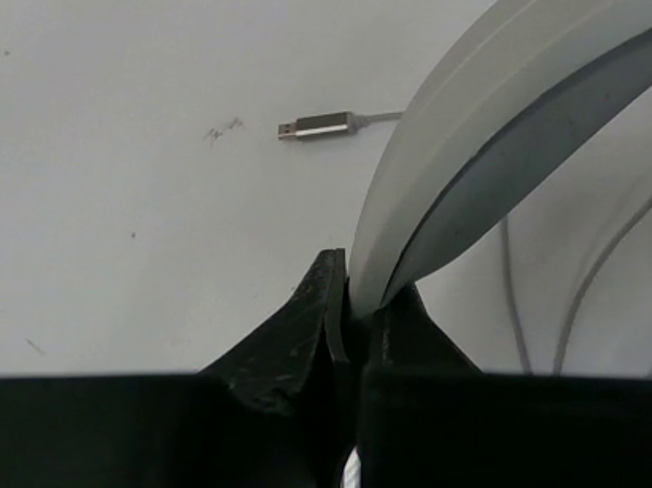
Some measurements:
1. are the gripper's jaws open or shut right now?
closed on a curved band
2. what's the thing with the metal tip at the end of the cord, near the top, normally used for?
it plugs into a usb port to carry power or data.
3. Tell me which of the plug @ (317,126) and the headband @ (584,26) sits nearer to the lens.
the headband
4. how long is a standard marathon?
about 42.2 km
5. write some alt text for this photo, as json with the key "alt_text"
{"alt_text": "black gripper jaws pinching a curved pale grey band above a white surface, with a usb plug and thin cables nearby"}
